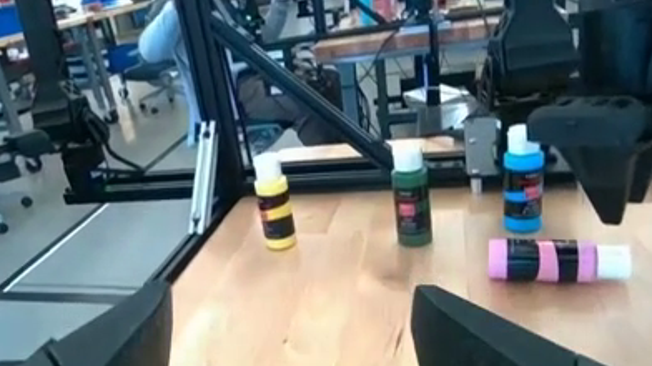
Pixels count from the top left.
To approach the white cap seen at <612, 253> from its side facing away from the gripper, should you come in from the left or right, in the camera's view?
right

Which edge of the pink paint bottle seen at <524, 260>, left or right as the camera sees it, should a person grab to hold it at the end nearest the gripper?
left

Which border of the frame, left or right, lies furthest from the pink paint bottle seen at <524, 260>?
left

